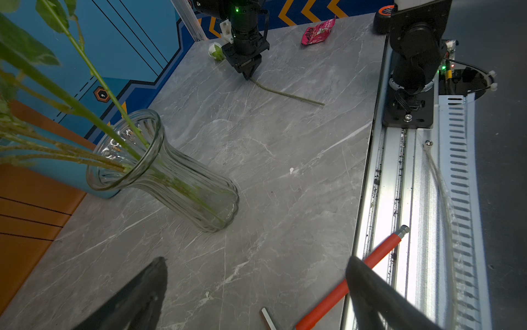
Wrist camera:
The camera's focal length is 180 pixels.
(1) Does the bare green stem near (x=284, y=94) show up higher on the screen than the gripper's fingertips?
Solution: Yes.
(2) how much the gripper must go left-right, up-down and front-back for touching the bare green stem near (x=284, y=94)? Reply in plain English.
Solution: Should be 76 millimetres to the right, 22 millimetres up and 419 millimetres forward.
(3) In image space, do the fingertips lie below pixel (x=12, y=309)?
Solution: No.
